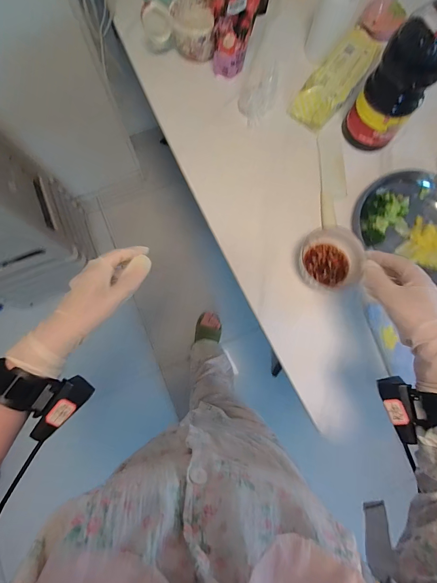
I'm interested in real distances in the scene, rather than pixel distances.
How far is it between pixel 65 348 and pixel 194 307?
1.035 metres

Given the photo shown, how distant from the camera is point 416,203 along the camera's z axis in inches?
25.53

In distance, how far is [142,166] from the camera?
140.7 centimetres

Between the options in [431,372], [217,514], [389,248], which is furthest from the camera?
[389,248]

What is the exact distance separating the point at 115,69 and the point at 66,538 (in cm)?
131.5

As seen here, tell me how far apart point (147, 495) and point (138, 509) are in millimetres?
10

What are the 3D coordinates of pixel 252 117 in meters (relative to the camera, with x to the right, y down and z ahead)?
(0.075, -0.380, 0.651)

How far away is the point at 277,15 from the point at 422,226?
61.1 cm

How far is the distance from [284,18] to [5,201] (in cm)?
84.7

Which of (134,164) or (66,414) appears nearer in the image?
(66,414)

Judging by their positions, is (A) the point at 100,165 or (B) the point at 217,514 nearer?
(B) the point at 217,514

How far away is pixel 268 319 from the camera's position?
0.576 meters

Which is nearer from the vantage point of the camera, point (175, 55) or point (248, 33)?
point (248, 33)

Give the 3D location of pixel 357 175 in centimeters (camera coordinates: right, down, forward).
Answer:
(29.6, -24.6, 63.5)

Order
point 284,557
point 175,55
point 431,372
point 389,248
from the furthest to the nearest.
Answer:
point 175,55 > point 389,248 > point 431,372 > point 284,557

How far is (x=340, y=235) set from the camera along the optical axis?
0.581 m

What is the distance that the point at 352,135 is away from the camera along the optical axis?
0.634 metres

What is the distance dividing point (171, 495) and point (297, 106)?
0.741 meters

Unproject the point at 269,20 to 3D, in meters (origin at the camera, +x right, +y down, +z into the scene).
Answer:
(0.123, -0.653, 0.719)

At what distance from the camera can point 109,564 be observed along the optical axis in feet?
0.580

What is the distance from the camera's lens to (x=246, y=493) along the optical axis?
230mm

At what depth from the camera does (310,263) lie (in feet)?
1.880

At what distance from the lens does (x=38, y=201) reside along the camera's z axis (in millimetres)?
998
